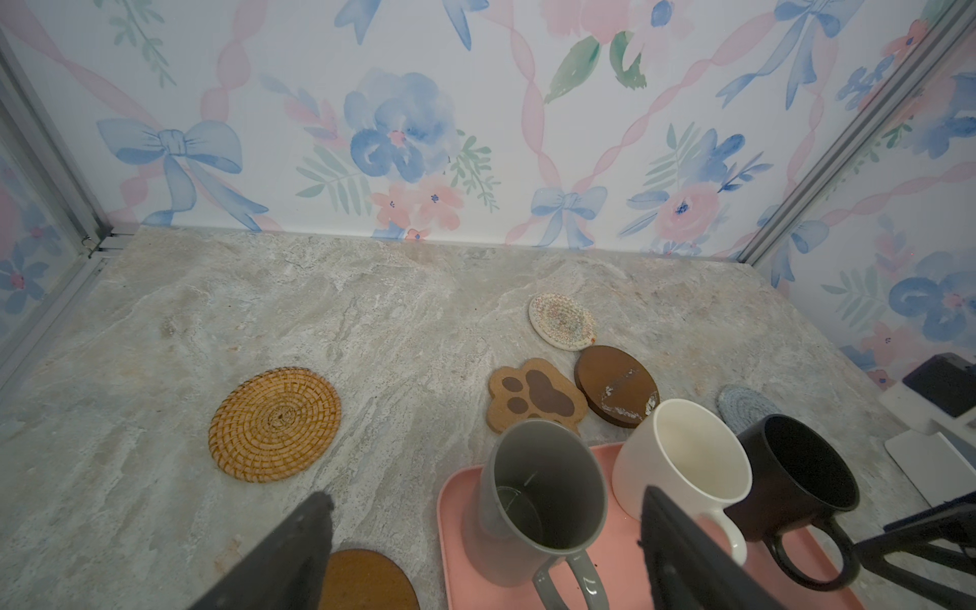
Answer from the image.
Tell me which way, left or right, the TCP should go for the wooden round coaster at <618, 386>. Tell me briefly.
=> Right, I think.
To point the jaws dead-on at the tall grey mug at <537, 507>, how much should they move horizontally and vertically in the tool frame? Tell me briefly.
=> Go 49 mm to the right and 193 mm down.
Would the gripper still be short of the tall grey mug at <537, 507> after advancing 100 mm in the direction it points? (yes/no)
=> Yes
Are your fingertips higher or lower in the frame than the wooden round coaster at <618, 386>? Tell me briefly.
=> The fingertips are lower in the frame.
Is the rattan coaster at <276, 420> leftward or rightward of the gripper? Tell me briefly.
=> That's left.
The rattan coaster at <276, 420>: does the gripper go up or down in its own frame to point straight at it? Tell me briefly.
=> You'd move down.
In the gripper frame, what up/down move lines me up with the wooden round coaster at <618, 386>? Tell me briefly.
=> Move the gripper 179 mm down.
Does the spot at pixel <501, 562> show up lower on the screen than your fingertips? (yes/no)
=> Yes.
